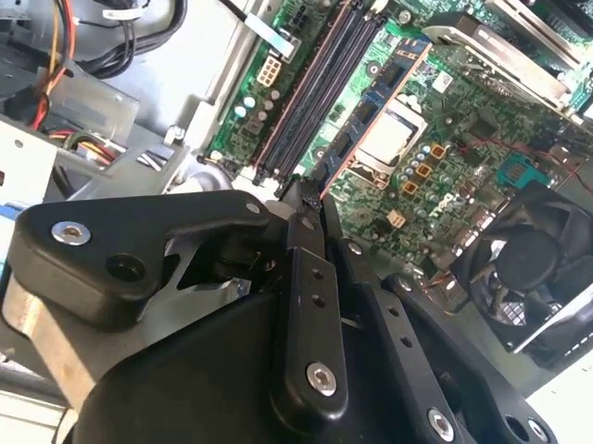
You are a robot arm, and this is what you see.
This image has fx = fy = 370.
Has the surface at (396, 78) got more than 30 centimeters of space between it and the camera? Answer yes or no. no
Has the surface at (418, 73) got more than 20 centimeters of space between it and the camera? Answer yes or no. yes
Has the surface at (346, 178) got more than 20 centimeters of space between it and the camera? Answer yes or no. yes
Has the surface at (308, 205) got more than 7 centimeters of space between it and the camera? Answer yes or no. yes
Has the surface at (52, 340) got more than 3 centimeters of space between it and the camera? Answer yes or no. yes
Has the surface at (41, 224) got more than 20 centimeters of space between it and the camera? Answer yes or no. no
